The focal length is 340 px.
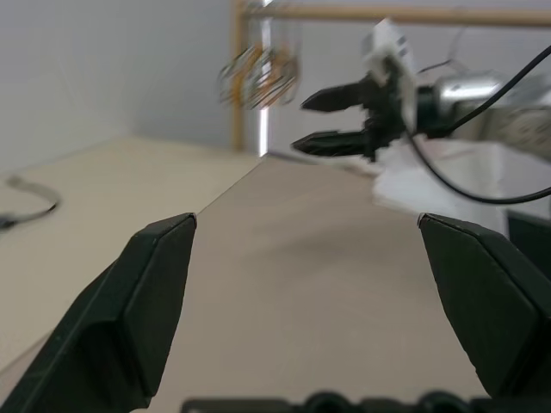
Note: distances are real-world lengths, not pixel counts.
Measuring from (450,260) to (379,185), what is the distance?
0.475 m

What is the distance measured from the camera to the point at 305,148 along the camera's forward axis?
13.81 inches

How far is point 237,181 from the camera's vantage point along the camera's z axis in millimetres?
680

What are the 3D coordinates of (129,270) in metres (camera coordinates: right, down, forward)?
(-0.029, 0.013, 0.068)

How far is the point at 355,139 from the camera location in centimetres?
33.8

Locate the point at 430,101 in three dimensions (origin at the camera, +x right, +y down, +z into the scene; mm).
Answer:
(145, -99, 316)

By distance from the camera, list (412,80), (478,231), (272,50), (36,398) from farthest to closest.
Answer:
(272,50) → (412,80) → (478,231) → (36,398)

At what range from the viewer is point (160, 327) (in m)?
0.074

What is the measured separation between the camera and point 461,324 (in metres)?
0.083

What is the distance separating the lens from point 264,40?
0.774m

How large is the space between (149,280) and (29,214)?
0.560 m

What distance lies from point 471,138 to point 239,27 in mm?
622

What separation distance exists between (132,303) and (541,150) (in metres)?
0.362

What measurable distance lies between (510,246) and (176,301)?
8.0cm

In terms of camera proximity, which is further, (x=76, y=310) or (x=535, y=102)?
(x=535, y=102)

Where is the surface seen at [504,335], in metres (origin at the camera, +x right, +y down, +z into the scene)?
(0.046, 0.026, 0.067)

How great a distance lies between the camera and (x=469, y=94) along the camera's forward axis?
31.0 centimetres

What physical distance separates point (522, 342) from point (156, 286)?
7.2 cm

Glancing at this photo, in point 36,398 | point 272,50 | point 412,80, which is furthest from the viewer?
point 272,50

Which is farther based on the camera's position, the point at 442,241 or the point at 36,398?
the point at 442,241

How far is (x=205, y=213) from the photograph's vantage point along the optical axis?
553 millimetres

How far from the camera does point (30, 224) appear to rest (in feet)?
1.592

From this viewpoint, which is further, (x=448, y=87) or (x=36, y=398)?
(x=448, y=87)
